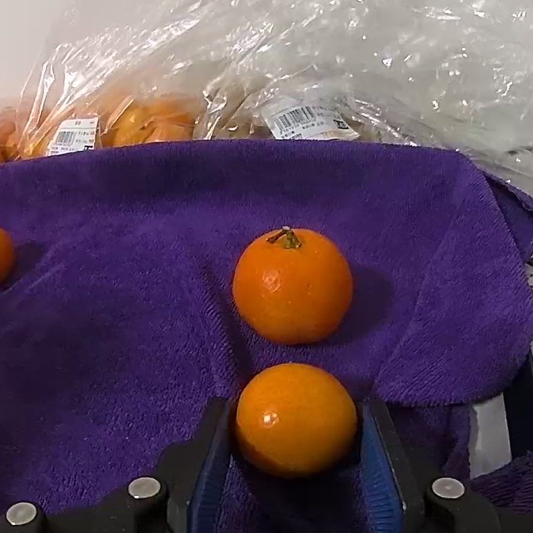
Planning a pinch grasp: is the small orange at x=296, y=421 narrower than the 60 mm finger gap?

yes

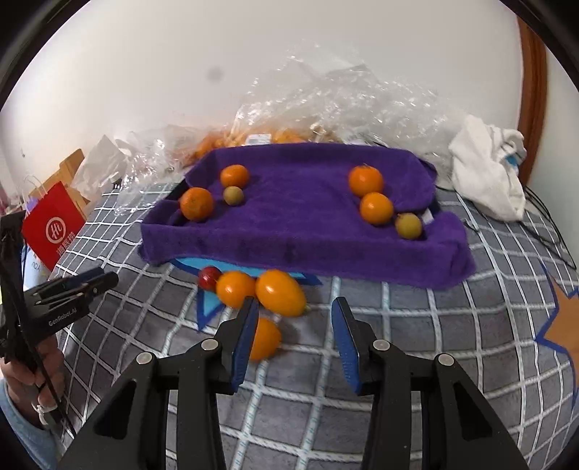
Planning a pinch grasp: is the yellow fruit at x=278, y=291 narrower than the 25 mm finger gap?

no

